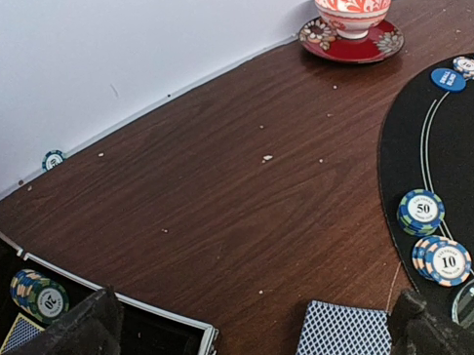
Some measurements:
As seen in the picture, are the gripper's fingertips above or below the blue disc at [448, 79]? below
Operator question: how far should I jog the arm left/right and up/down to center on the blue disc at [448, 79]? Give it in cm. right 25.2 centimetres, up 1.0 centimetres
